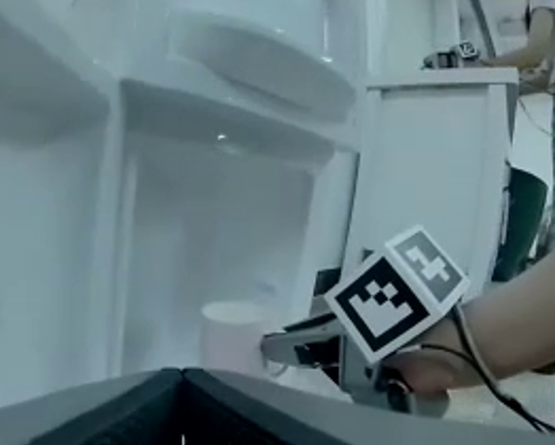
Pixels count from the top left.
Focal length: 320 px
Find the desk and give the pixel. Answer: (435,90)
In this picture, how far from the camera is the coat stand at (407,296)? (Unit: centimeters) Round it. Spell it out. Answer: Not in frame
